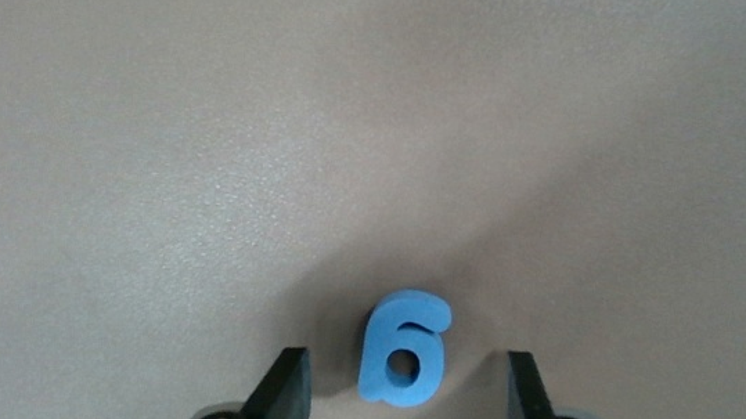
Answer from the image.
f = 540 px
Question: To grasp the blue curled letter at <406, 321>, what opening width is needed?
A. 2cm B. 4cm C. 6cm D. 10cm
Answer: A

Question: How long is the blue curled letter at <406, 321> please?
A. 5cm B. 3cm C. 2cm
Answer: B

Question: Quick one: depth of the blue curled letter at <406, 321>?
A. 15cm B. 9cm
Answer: A

